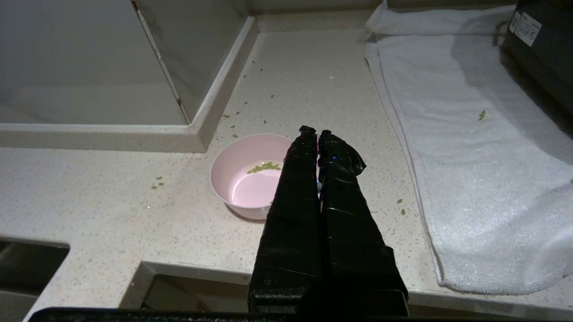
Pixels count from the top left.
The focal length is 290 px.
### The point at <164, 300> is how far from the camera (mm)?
around 337 mm

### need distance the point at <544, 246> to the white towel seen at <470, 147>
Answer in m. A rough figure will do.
around 0.14 m

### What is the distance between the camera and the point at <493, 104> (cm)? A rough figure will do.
around 43 cm

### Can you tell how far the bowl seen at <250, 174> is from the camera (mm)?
around 371 mm

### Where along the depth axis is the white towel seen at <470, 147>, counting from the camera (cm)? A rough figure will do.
around 38 cm

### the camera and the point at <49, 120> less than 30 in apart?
yep

